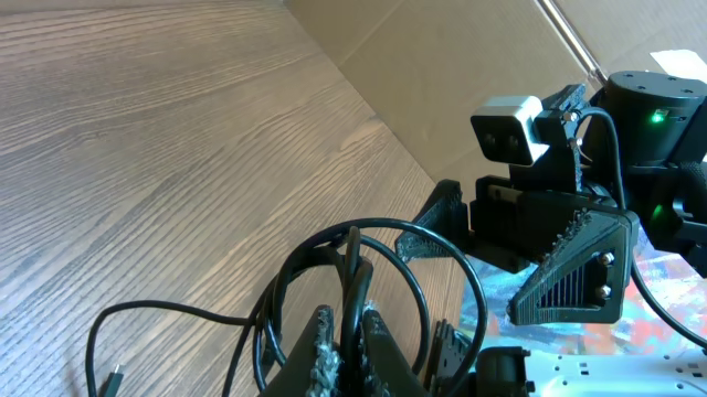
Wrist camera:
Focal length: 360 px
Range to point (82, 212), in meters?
0.362

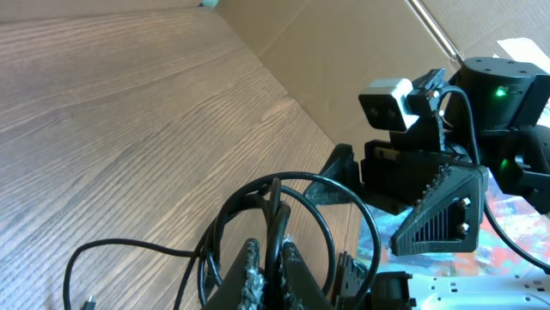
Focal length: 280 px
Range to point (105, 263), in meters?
0.347

